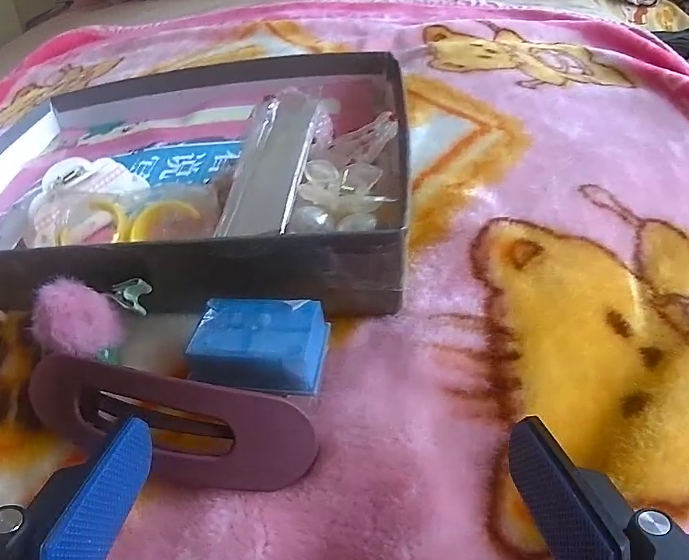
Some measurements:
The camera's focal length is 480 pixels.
Estimate the camera's range to the spot at (647, 61). I need it in cm.

Around 42.2 cm.

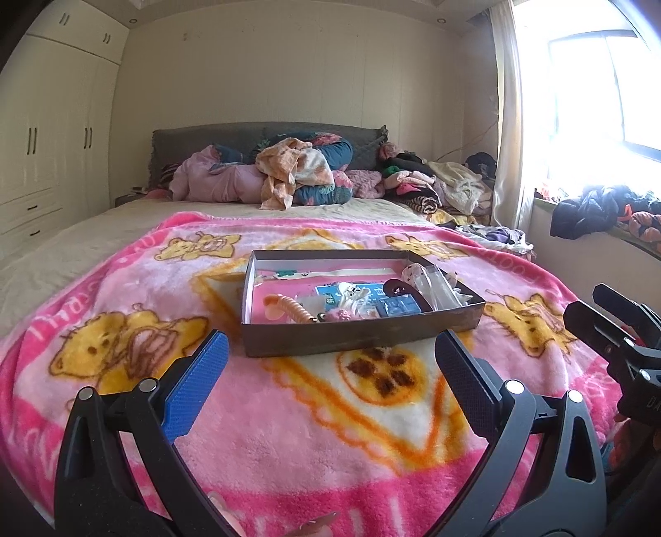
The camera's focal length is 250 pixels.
Estimate the camera's range to the spot at (209, 185). I need it in cm.

Around 130.8 cm.

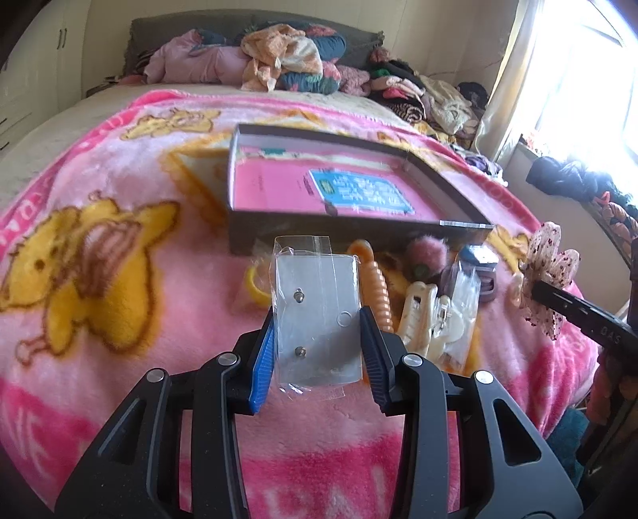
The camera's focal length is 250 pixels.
Estimate the camera's range to the spot at (402, 385). I need it in cm.

Around 6.9 cm.

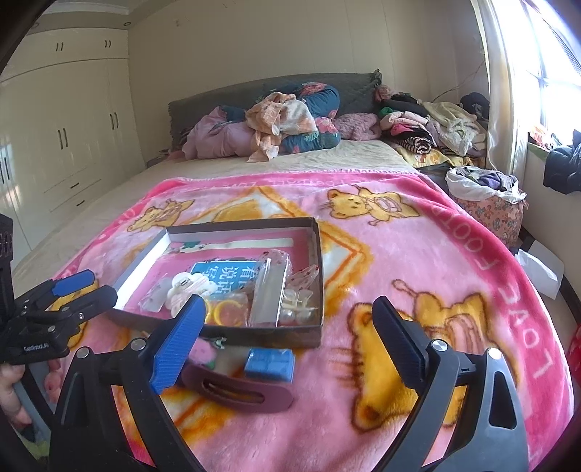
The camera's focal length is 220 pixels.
Estimate the camera's range to the spot at (158, 199). I need it in cm.

Around 69.1 cm.

